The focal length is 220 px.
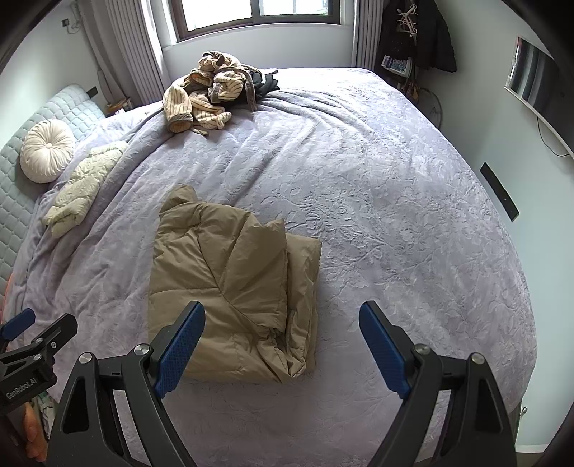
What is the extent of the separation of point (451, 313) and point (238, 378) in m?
0.42

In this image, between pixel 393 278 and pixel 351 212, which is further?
pixel 351 212

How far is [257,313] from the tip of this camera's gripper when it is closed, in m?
0.18

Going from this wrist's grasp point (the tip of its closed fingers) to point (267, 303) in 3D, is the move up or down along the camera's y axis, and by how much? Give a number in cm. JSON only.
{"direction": "down", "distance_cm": 4.5}

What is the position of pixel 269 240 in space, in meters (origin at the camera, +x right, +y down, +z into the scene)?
(-0.017, -0.006, 0.316)

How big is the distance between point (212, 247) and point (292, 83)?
3.399 ft

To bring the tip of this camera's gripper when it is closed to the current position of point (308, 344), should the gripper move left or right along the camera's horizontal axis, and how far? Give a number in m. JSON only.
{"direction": "right", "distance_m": 0.039}

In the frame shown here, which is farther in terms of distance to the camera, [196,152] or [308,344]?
[196,152]

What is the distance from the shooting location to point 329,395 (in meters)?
0.30

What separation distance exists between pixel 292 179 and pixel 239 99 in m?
0.51

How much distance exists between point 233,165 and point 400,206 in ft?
1.53

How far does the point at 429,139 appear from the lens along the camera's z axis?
61.0 centimetres

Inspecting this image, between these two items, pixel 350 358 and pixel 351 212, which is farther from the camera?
pixel 351 212

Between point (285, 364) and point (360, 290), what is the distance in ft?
0.68

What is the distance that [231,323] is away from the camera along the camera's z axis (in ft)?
0.97

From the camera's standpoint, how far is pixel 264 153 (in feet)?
2.01

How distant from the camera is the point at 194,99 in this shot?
2.429 ft

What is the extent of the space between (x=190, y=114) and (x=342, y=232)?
0.75 metres

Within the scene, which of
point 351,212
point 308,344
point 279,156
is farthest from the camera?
point 279,156

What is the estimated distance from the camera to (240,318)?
29.8cm

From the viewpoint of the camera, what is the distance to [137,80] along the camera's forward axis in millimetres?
1170

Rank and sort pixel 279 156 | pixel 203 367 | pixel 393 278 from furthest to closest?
pixel 279 156
pixel 393 278
pixel 203 367

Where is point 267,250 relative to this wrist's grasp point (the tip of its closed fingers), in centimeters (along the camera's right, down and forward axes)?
(-2.2, -2.8, 18.6)

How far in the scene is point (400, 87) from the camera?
1.30m

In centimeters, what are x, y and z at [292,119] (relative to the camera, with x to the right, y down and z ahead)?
(4.0, -45.8, 72.1)

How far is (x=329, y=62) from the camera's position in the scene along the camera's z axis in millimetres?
1320

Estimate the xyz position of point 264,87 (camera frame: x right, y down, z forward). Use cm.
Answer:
(-7.8, -71.3, 81.9)
